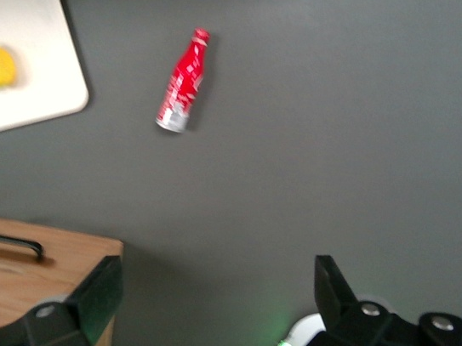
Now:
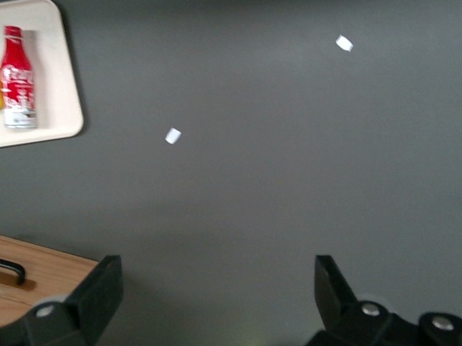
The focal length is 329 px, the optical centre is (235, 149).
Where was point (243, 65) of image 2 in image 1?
[248, 20]
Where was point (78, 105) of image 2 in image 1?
[82, 78]
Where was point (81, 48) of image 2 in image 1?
[79, 17]
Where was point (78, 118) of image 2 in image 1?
[83, 92]
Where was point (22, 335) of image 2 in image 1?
on the gripper
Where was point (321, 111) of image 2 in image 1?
[332, 62]
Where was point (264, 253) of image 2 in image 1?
[285, 215]
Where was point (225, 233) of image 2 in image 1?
[244, 197]
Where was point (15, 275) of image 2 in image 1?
[34, 255]
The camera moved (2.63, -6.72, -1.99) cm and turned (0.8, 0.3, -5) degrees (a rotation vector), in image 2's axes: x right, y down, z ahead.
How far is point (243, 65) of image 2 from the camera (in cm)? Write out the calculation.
Match in image 1: (248, 20)
Lens distortion: small
Corrected for the turn = (248, 20) rotated by (-0.8, -0.3, 5) degrees = (257, 27)
Disparity in y = 27 - 65 = -38 px
Pixels from centre = 27 - 149 = -122 px
Depth = (focal length · move down - pixels from centre · move ahead) / disparity = (329 · (-6.72) - (-122) · (-1.99)) / (-38) = (-2210.88 - 242.78) / (-38) = -2453.66 / (-38) = 64.6 cm
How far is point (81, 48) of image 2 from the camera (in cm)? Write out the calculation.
Match in image 1: (79, 17)
Lens distortion: small
Corrected for the turn = (79, 17) rotated by (-0.8, -0.3, 5) degrees = (90, 9)
Disparity in y = 9 - 48 = -39 px
Pixels from centre = 9 - 149 = -140 px
Depth = (focal length · move down - pixels from centre · move ahead) / disparity = (329 · (-6.72) - (-140) · (-1.99)) / (-39) = (-2210.88 - 278.6) / (-39) = -2489.48 / (-39) = 63.8 cm
